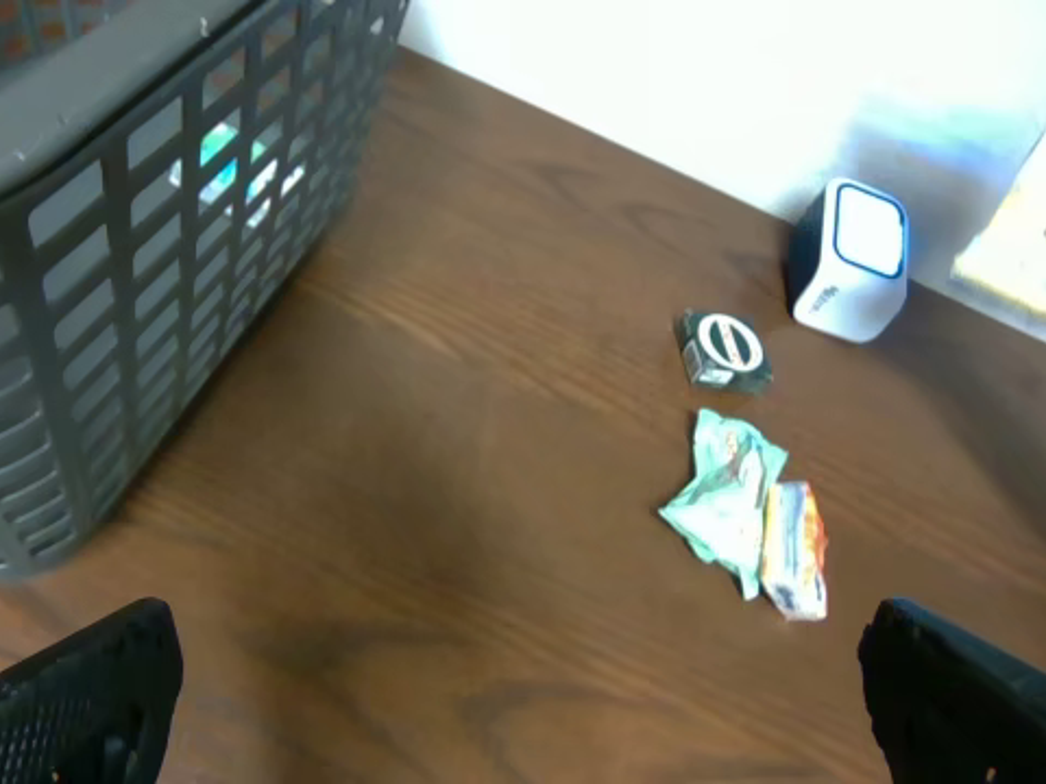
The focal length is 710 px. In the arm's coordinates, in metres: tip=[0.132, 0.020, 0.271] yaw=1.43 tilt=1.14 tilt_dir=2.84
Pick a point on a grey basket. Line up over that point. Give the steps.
Grey basket: pixel (77, 214)
Going straight down, the gripper lands: below the image
Offset right in the image ~ -0.102 m
Offset up in the image ~ 0.118 m
Image right, in the arm's axes = (cos(yaw), sin(yaw)) = (cos(1.43), sin(1.43)) = (0.140, 0.990)
Image up, in the arm's axes = (-sin(yaw), cos(yaw)) = (-0.990, 0.140)
Move = offset right * image right + offset up * image up = -0.102 * (0.140, 0.990) + 0.118 * (-0.990, 0.140) = (-0.131, -0.084) m
Target = tip + move = (0.132, 0.020) + (-0.131, -0.084) = (0.001, -0.064) m
Length of the move = sqrt((-0.131)**2 + (-0.084)**2) = 0.156 m
Lined up to begin with (within 0.02 m)? 0.156 >= 0.02, so no
